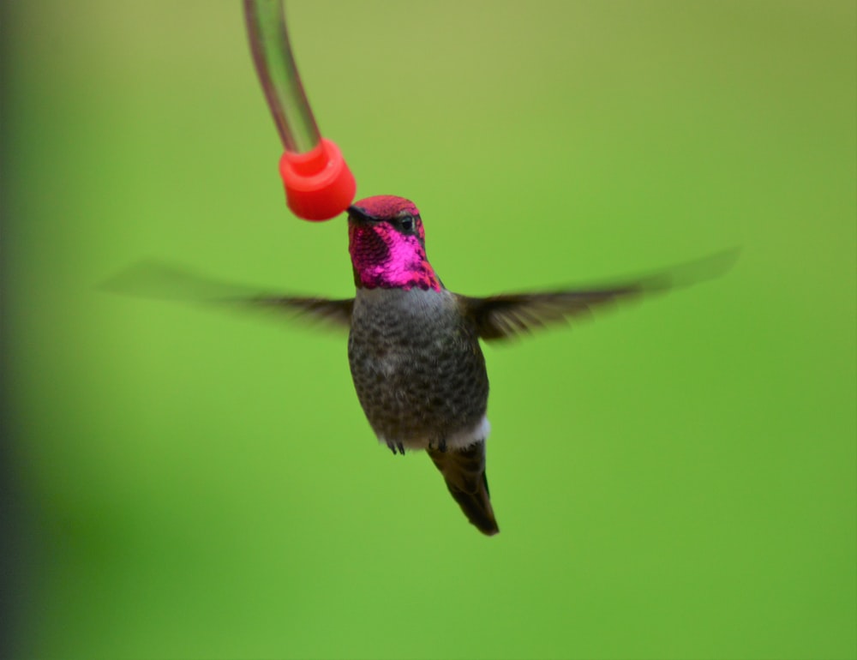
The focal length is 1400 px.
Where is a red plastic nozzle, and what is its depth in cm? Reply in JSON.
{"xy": [317, 182], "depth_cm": 23.2}
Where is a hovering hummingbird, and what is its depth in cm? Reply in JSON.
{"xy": [433, 341], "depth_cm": 29.8}
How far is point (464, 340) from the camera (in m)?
0.303
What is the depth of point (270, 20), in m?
0.230
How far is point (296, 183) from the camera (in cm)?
23.1
